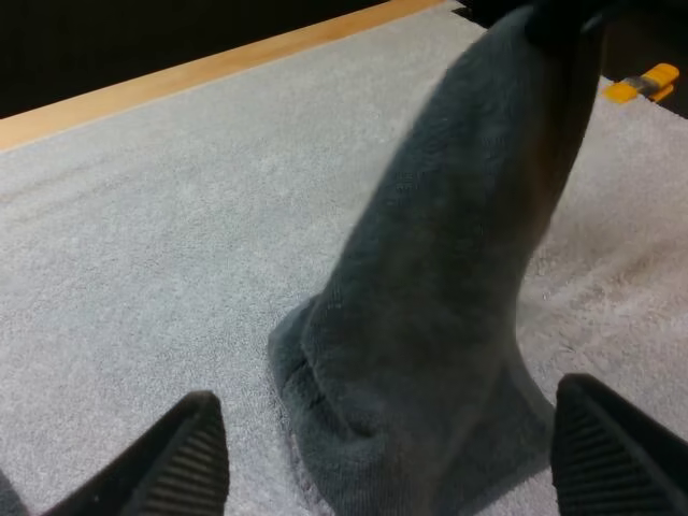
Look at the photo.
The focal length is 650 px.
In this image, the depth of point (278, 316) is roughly 466 mm.
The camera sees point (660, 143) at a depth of 637 mm.
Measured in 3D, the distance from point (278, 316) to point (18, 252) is 210 mm.
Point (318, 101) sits 670 mm from the camera.
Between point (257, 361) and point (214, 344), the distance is 33 mm.
